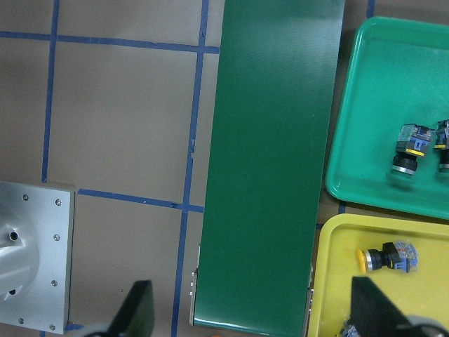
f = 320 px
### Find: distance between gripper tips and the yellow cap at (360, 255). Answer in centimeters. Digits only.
35.1

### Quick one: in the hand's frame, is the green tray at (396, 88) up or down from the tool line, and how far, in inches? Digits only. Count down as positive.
-5.7

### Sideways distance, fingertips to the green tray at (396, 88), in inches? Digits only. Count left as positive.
-9.0

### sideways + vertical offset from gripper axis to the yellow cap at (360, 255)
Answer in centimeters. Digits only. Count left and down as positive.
-17.7, 9.2

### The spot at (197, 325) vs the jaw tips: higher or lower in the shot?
lower

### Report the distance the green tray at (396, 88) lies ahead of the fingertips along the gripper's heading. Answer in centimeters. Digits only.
31.2

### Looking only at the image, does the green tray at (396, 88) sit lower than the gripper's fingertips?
no

